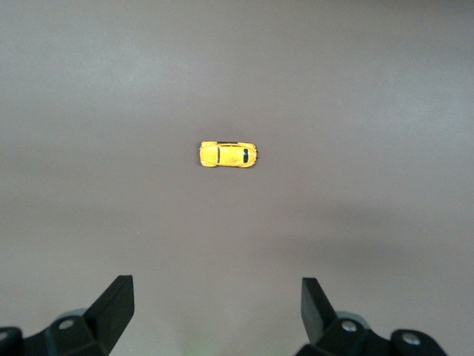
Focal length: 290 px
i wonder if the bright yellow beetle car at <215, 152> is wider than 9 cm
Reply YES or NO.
NO
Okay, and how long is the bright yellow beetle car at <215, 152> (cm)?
It measures roughly 10.4 cm.
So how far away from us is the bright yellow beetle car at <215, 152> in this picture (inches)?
About 20.6 in.
